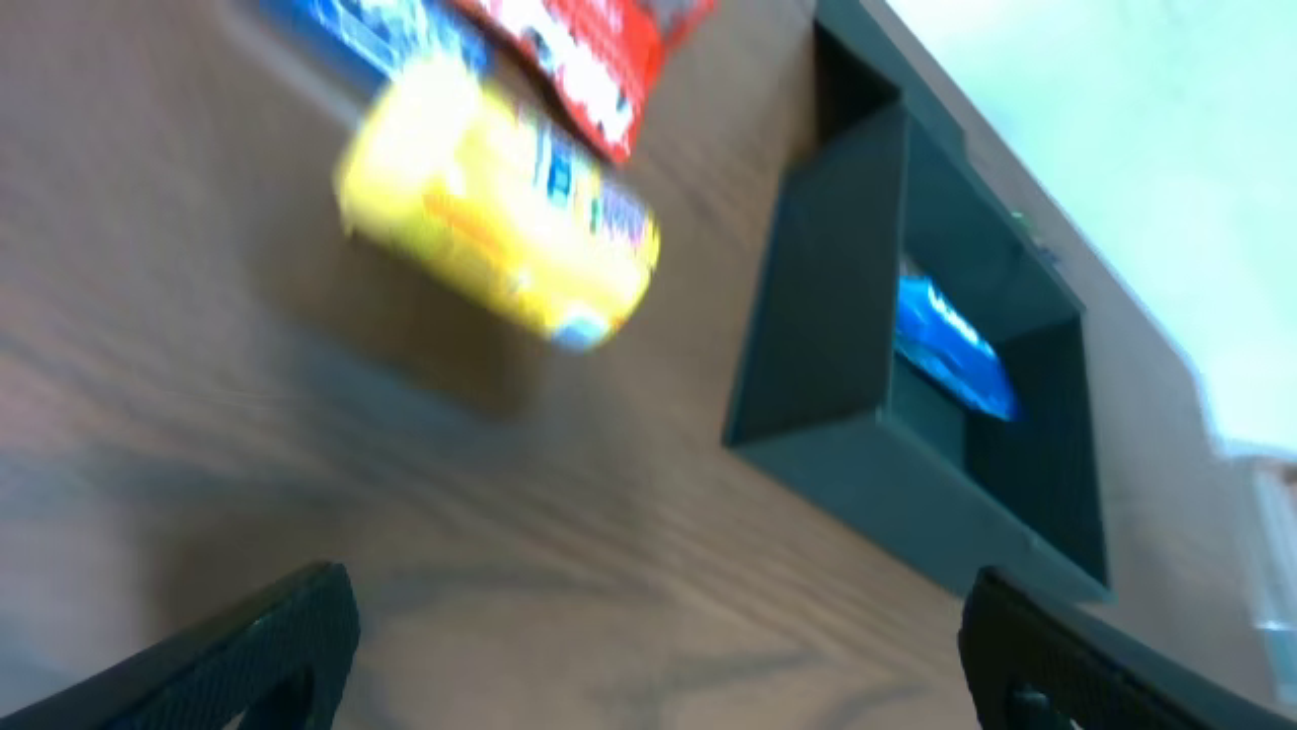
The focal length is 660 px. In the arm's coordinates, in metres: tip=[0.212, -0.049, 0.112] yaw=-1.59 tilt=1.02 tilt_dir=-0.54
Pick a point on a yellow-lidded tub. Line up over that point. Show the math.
Yellow-lidded tub: at (475, 191)
Going straight down, the gripper lands at: (372, 610)
Error right in the picture ≈ -0.007 m (measured parallel to the ground, though from here the point appears right of the landing spot)
Error up in the picture ≈ 0.108 m
Picture right, in the arm's axes = (cos(yaw), sin(yaw)) = (cos(-1.59), sin(-1.59)) = (-0.019, -1.000)
Picture up, in the arm's axes = (-sin(yaw), cos(yaw)) = (1.000, -0.019)
Move = error right * picture right + error up * picture up = -0.007 * (-0.019, -1.000) + 0.108 * (1.000, -0.019) = (0.108, 0.005) m
New position = tip + move = (0.212, -0.049) + (0.108, 0.005) = (0.320, -0.044) m
Length of the move = sqrt(0.108^2 + 0.005^2) = 0.108 m
Lined up already (within 0.02 m)? 0.108 >= 0.02, so no
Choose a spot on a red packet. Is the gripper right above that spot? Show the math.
Red packet: at (596, 41)
Going straight down, the gripper lands at: (372, 610)
Error right in the picture ≈ 0.044 m
Error up in the picture ≈ 0.220 m
Picture right, in the arm's axes = (cos(yaw), sin(yaw)) = (cos(-1.59), sin(-1.59)) = (-0.019, -1.000)
Picture up, in the arm's axes = (-sin(yaw), cos(yaw)) = (1.000, -0.019)
Move = error right * picture right + error up * picture up = 0.044 * (-0.019, -1.000) + 0.220 * (1.000, -0.019) = (0.219, -0.048) m
New position = tip + move = (0.212, -0.049) + (0.219, -0.048) = (0.431, -0.097) m
Length of the move = sqrt(0.219^2 + (-0.048)^2) = 0.224 m
Lined up (within 0.02 m)? 0.224 >= 0.02, so no
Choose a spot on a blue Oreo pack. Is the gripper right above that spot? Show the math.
Blue Oreo pack: at (943, 345)
Going straight down, the gripper lands at: (372, 610)
Error right in the picture ≈ 0.282 m
Error up in the picture ≈ 0.147 m
Picture right, in the arm's axes = (cos(yaw), sin(yaw)) = (cos(-1.59), sin(-1.59)) = (-0.019, -1.000)
Picture up, in the arm's axes = (-sin(yaw), cos(yaw)) = (1.000, -0.019)
Move = error right * picture right + error up * picture up = 0.282 * (-0.019, -1.000) + 0.147 * (1.000, -0.019) = (0.142, -0.285) m
New position = tip + move = (0.212, -0.049) + (0.142, -0.285) = (0.354, -0.334) m
Length of the move = sqrt(0.142^2 + (-0.285)^2) = 0.318 m
Lined up (within 0.02 m)? 0.318 >= 0.02, so no
